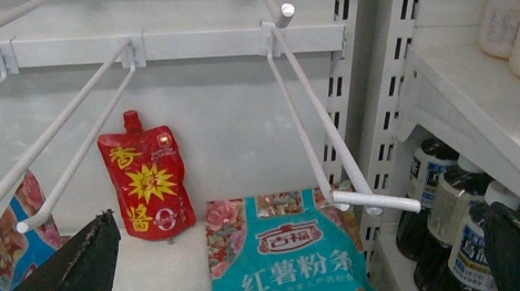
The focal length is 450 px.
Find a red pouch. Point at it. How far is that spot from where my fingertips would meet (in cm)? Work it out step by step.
Where the fingertips would meet: pixel (297, 235), depth ≈ 10.0 cm
Red pouch: pixel (143, 160), depth ≈ 54.7 cm
Forward = object depth − fingertip depth = 54.7 − 10.0 = 44.7 cm
Right of the fingertips ≈ -14.9 cm
Down from the fingertips ≈ 1.0 cm
Straight-line distance = √(forward² + right² + down²) = √(44.7² + (-14.9)² + 1.0²) = 47.1 cm
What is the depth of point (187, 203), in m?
0.582
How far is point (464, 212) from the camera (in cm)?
47.3
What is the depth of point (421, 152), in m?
0.559
